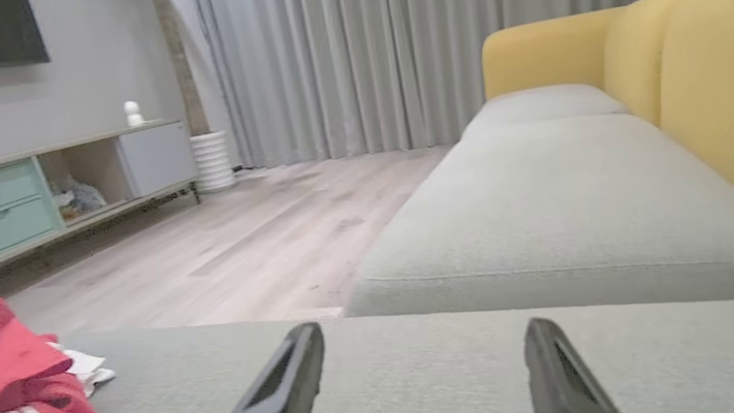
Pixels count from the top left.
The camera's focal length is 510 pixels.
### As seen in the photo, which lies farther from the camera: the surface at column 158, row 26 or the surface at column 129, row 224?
surface at column 158, row 26

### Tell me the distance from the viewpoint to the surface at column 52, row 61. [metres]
2.84

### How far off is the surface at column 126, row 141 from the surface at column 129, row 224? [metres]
0.51

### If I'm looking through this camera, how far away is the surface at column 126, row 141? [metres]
2.69

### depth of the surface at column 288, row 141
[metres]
4.05

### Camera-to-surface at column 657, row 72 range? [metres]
1.43

